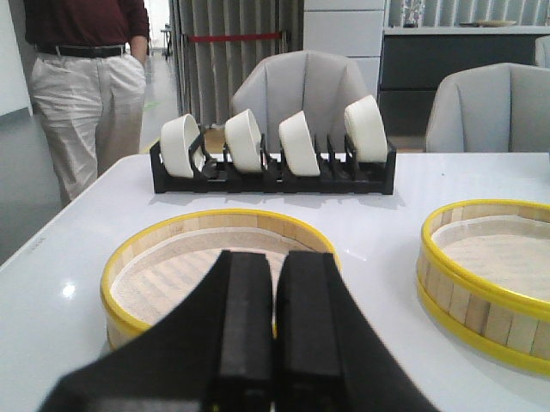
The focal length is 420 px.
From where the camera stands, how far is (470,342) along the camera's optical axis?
377 millimetres

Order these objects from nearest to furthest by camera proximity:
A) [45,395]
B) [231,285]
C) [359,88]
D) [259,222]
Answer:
[231,285]
[45,395]
[259,222]
[359,88]

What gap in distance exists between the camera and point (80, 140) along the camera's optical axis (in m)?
1.615

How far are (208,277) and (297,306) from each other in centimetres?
2.3

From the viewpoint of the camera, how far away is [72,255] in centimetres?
53.4

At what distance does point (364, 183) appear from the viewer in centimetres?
69.9

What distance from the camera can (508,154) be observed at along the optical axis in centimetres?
90.5

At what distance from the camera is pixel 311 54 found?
151.3cm

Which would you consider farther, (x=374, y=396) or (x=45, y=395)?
(x=45, y=395)

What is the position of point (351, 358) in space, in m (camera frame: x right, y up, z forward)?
(0.013, -0.030, 0.075)

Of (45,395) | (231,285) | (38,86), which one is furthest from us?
(38,86)

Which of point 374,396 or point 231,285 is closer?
point 374,396

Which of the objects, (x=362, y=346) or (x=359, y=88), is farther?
(x=359, y=88)

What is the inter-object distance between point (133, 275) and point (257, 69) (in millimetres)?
1184

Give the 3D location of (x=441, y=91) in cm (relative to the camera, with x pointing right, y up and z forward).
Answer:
(41.1, 23.7, 105.1)

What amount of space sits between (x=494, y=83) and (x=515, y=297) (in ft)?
2.834

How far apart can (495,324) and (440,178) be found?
457mm

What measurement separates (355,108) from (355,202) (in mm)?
158

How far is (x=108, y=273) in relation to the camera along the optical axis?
15.47 inches

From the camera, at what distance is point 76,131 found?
1.587 meters

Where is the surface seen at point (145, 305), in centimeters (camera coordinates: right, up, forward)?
(-12.6, -11.4, 40.9)

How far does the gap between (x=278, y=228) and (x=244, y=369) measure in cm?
41.8

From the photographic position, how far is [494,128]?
3.436 feet
